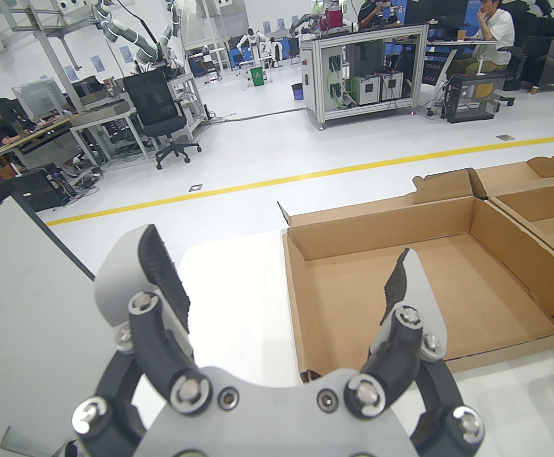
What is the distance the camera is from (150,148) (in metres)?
3.480

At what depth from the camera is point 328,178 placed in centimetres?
204.4

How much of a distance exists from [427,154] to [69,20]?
5.263 meters

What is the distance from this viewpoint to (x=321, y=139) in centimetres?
270.7

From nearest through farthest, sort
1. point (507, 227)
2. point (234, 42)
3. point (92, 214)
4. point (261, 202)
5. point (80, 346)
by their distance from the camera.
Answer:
1. point (507, 227)
2. point (80, 346)
3. point (261, 202)
4. point (92, 214)
5. point (234, 42)

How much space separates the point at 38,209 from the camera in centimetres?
265.7

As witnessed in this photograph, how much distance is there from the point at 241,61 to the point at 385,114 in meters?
4.708

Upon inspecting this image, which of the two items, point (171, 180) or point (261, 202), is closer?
point (261, 202)

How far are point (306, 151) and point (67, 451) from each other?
102.61 inches

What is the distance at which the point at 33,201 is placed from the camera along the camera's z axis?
102.25 inches

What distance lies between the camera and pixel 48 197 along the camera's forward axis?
261.2 cm

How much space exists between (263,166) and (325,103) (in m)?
1.251

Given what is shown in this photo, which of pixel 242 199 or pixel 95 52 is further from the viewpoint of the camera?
pixel 95 52

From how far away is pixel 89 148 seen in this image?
332.3 cm

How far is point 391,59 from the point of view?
3189mm

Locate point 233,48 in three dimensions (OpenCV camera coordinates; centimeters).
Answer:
(-107.4, -446.4, 575.1)

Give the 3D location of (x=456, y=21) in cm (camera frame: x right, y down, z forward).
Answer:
(178.9, -207.5, 216.5)

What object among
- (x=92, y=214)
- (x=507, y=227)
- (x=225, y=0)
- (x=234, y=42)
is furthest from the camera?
(x=234, y=42)

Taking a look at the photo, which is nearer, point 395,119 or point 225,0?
point 395,119

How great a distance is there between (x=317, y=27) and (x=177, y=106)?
2.032 metres

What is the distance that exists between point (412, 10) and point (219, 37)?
464.7cm

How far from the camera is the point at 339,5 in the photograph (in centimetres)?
252.6

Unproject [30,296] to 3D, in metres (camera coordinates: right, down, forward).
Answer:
(-0.430, 0.117, 0.374)
